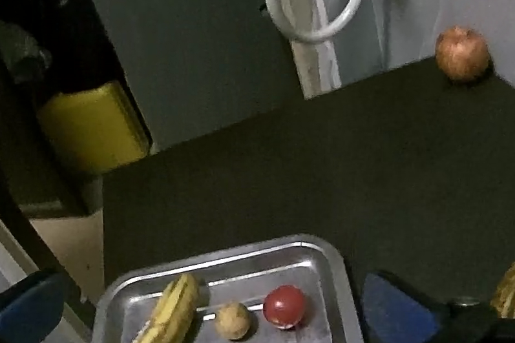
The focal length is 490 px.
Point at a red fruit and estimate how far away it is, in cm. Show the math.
Position in the image: (285, 303)
Opposite edges: (275, 326), (295, 286)
Apparent size = √((295 − 275)² + (326 − 286)²) = 45 px
Real size ≈ 3.2 cm
Distance = focal length × real size ÷ apparent size = 490 × 3.2 ÷ 45 = 34.8 cm
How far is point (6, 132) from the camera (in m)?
1.566
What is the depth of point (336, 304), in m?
0.333
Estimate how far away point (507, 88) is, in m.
0.474
